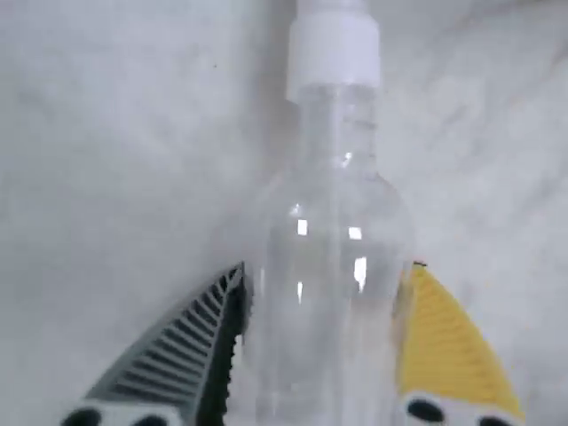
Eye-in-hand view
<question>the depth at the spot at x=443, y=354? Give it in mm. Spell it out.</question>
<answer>One hundred ten millimetres.</answer>
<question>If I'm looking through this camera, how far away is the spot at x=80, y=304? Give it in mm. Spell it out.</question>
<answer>One hundred thirty-five millimetres.</answer>
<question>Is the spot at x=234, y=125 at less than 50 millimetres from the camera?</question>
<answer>No.</answer>
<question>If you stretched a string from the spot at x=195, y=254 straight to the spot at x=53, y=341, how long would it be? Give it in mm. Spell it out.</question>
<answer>Fifty-nine millimetres.</answer>
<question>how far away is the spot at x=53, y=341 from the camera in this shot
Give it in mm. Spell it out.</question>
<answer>One hundred thirty-eight millimetres.</answer>
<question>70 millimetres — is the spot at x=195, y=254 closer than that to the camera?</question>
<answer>No.</answer>
